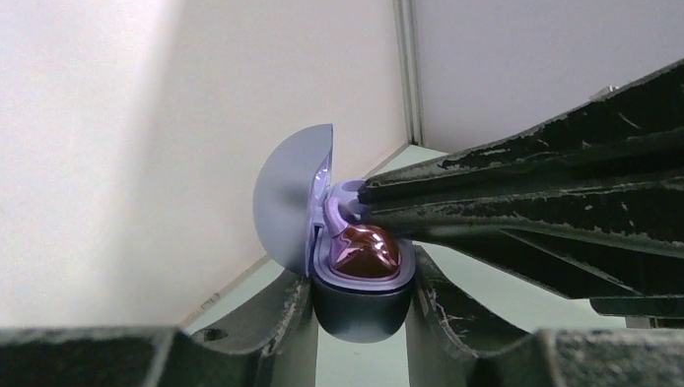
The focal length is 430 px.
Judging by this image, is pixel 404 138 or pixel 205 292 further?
pixel 404 138

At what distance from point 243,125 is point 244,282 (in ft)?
0.812

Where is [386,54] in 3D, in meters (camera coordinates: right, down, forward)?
(0.090, -0.274, 0.839)

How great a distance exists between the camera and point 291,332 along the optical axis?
0.078 m

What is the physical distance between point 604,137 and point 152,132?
0.549 m

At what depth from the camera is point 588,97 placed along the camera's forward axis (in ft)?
2.241

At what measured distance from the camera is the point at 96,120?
1.638 feet

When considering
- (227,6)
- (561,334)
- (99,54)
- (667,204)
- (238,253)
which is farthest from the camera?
(238,253)

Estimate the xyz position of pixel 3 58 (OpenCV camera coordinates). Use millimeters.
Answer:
(-321, -128, 428)

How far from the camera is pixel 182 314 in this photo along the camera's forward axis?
0.649 m

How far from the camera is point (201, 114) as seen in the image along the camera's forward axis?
59.0 centimetres

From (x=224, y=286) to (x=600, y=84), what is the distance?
69.0 cm

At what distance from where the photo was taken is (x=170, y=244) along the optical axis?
60.4 centimetres

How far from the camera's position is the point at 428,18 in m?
0.808

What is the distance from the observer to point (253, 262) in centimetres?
72.4

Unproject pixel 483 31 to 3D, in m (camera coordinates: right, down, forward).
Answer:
(0.254, -0.292, 0.748)

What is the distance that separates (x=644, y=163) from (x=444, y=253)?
579 mm

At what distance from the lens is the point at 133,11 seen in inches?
19.64

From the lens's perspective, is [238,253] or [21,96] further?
[238,253]

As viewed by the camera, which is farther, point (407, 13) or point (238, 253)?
point (407, 13)

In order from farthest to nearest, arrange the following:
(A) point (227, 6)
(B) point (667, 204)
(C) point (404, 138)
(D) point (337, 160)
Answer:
(C) point (404, 138) > (D) point (337, 160) > (A) point (227, 6) > (B) point (667, 204)

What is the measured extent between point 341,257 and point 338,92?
69.3cm

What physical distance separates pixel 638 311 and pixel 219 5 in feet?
1.929
